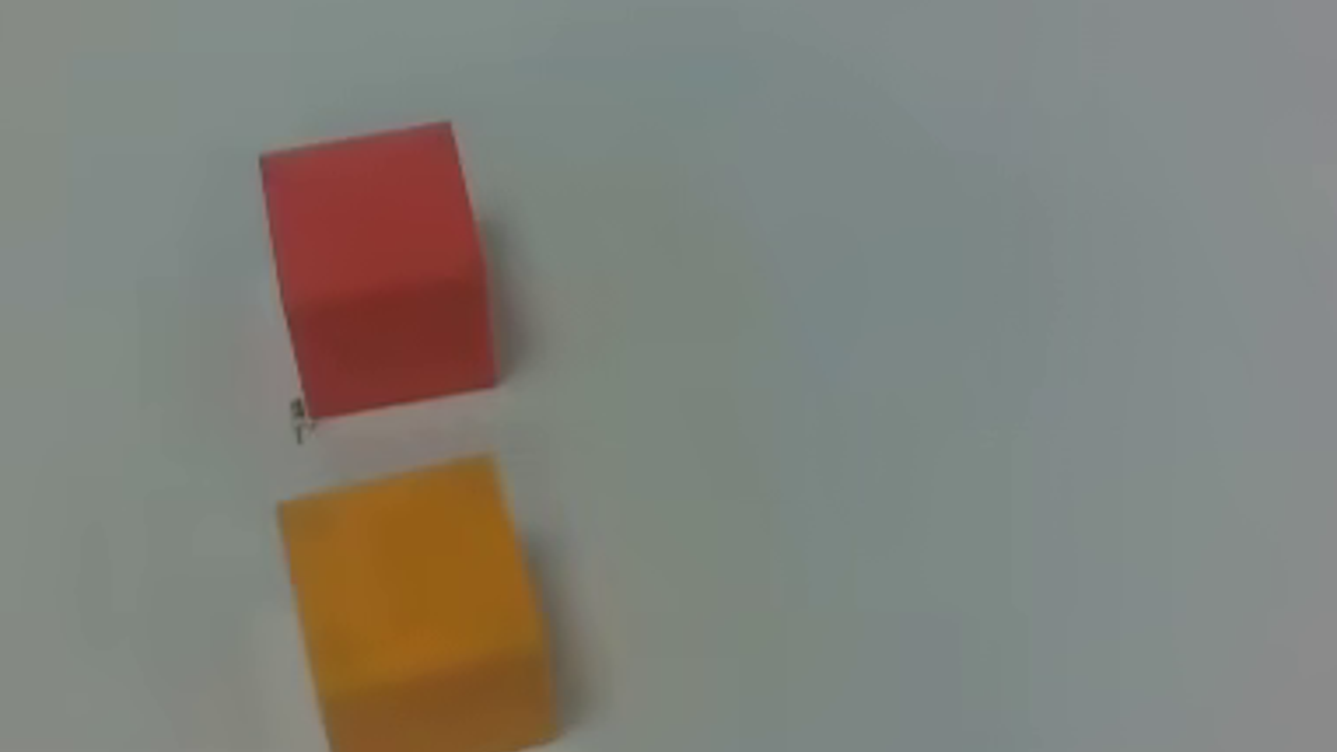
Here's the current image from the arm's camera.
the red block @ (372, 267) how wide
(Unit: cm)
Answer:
About 4.0 cm
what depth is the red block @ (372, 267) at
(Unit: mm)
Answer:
About 416 mm
